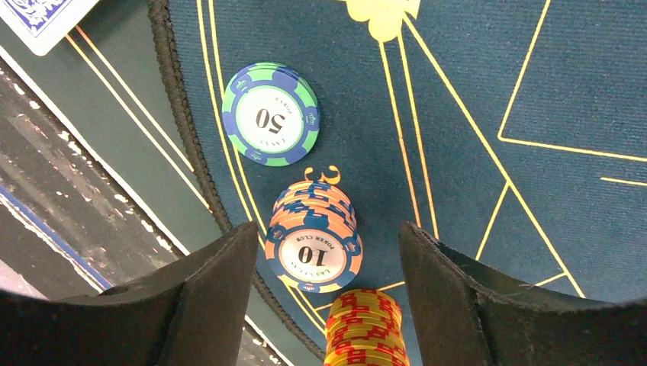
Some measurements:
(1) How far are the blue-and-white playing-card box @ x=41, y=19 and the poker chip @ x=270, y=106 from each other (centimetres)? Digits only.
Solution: 9.0
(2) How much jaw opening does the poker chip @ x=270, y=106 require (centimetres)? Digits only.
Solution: 4.0
